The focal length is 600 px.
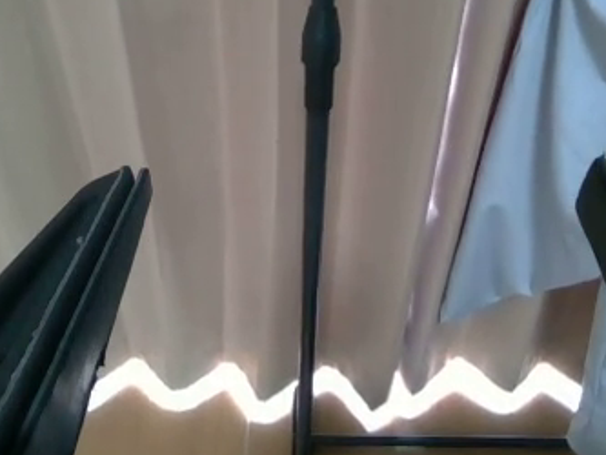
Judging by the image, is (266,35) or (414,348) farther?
(414,348)

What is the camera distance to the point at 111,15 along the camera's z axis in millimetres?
693

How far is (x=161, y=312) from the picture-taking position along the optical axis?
1109 mm

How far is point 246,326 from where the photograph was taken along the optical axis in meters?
1.144

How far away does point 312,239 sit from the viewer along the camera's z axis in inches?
27.25

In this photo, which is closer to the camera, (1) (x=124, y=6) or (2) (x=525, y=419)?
(1) (x=124, y=6)

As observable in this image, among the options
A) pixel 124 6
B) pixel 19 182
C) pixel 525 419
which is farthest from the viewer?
pixel 525 419

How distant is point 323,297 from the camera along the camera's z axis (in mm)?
1111

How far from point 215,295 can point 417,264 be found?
0.376 metres

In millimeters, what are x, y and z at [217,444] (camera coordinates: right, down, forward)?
(-170, 425, 1177)

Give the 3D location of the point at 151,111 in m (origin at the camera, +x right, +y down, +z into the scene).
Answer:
(-0.204, -0.155, 0.796)

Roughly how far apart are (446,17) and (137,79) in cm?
38.8

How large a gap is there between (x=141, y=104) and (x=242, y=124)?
137 millimetres

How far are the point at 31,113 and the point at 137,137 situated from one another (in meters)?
0.157

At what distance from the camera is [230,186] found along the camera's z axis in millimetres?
918

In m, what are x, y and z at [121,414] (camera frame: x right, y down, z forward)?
(-0.373, 0.379, 1.225)

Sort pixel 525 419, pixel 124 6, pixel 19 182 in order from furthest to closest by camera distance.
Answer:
1. pixel 525 419
2. pixel 19 182
3. pixel 124 6

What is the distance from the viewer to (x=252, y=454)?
116.0 cm

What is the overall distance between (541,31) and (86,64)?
56.5 cm

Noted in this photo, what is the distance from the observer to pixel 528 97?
0.723 meters

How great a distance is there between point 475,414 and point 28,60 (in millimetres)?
997

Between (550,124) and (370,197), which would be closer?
(550,124)

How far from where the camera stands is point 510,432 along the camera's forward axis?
114.8cm
